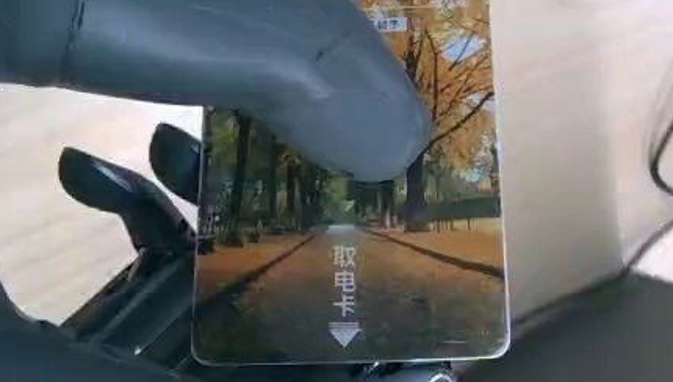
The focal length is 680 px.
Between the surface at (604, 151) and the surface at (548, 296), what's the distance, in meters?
0.107 m

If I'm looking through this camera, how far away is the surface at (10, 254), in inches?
11.3 in

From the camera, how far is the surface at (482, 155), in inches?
4.8 in

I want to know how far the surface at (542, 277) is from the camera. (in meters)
0.446 m

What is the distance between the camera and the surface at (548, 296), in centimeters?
45.5 cm

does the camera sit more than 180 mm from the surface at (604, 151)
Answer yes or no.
Yes

